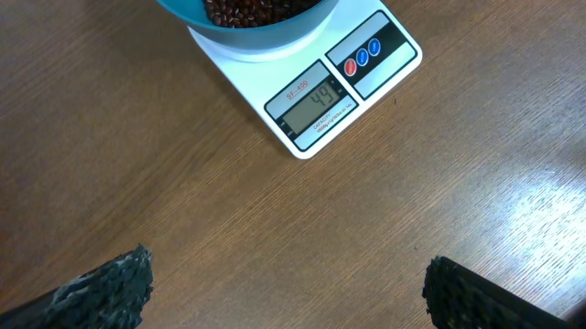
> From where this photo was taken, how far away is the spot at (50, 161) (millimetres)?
294
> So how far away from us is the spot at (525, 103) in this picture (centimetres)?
27.7
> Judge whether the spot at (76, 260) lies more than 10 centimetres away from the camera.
yep
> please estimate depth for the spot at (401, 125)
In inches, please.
11.1
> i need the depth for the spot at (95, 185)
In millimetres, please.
289
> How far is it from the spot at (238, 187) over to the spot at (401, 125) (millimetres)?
165
